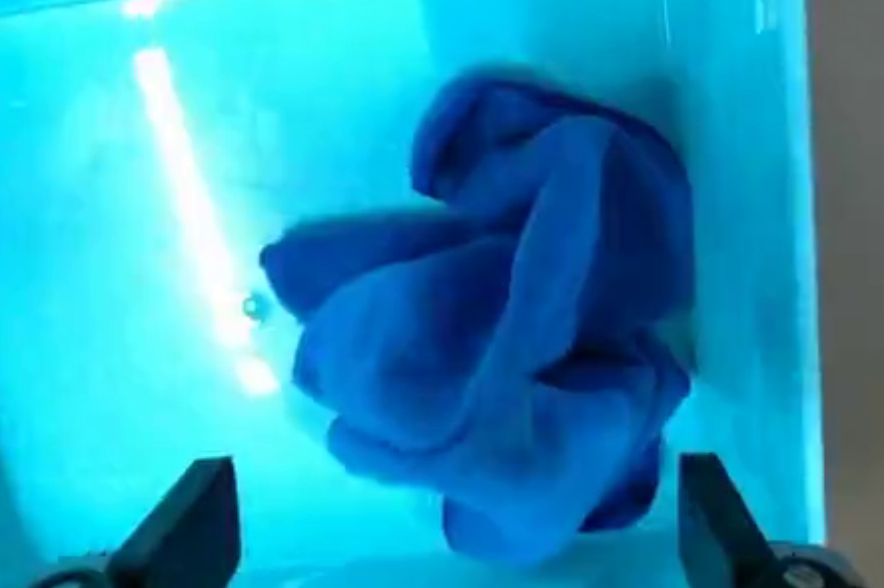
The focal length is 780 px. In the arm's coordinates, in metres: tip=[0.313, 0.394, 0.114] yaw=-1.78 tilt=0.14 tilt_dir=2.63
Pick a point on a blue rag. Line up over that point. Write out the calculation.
Blue rag: pixel (485, 357)
Going straight down, the gripper lands at: (486, 336)
Gap right in the picture ~ 0.000 m
Gap up in the picture ~ -0.005 m
Picture right, in the arm's axes = (cos(yaw), sin(yaw)) = (cos(-1.78), sin(-1.78)) = (-0.208, -0.978)
Picture up, in the arm's axes = (-sin(yaw), cos(yaw)) = (0.978, -0.208)
Move = gap right * picture right + gap up * picture up = 0.000 * (-0.208, -0.978) + (-0.005) * (0.978, -0.208) = (-0.005, 0.001) m
Goal = tip + move = (0.313, 0.394) + (-0.005, 0.001) = (0.308, 0.395) m
Distance to move = sqrt((-0.005)**2 + 0.001**2) = 0.005 m
Lined up before the move (within 0.02 m)? 0.005 < 0.02, so yes
